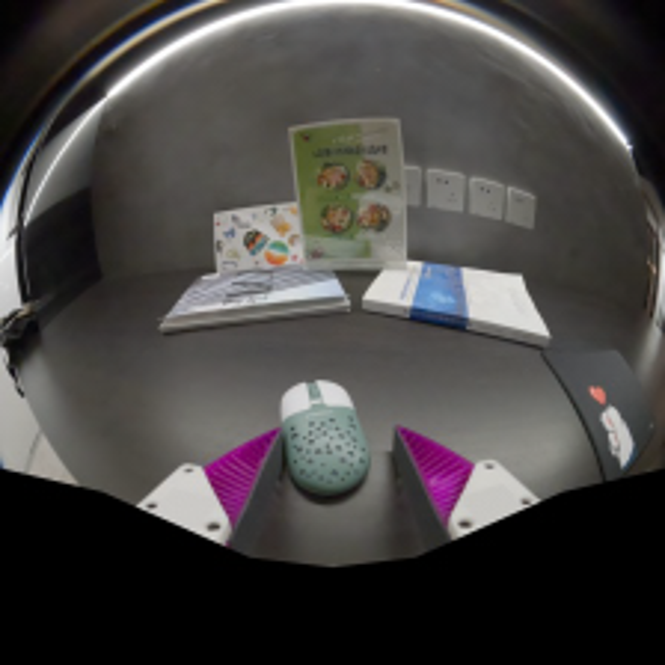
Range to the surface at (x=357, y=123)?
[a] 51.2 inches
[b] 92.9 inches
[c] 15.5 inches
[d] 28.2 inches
c

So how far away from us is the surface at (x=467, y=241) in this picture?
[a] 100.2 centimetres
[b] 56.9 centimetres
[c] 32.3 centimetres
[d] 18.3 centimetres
b

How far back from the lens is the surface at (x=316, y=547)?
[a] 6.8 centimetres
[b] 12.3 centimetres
b

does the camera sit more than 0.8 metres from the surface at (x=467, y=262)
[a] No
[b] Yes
a

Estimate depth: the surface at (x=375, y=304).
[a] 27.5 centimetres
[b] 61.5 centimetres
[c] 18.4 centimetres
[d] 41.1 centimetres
d

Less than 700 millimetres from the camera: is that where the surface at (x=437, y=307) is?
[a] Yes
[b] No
a

